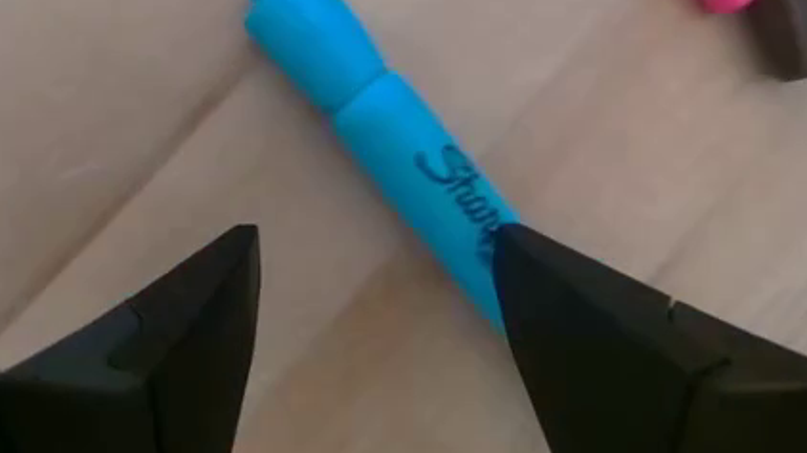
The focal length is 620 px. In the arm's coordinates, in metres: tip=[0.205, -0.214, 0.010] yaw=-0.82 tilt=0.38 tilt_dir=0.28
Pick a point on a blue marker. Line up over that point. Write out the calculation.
Blue marker: pixel (360, 113)
Where the gripper would land: (362, 243)
Offset right in the image ~ -0.003 m
Offset up in the image ~ 0.026 m
Image right, in the arm's axes = (cos(yaw), sin(yaw)) = (cos(-0.82), sin(-0.82)) = (0.682, -0.731)
Image up, in the arm's axes = (-sin(yaw), cos(yaw)) = (0.731, 0.682)
Move = offset right * image right + offset up * image up = -0.003 * (0.682, -0.731) + 0.026 * (0.731, 0.682) = (0.017, 0.020) m
New position = tip + move = (0.205, -0.214) + (0.017, 0.020) = (0.222, -0.194) m
Distance to move = sqrt(0.017**2 + 0.020**2) = 0.026 m
Lined up before moving (within 0.02 m)? 0.026 >= 0.02, so no
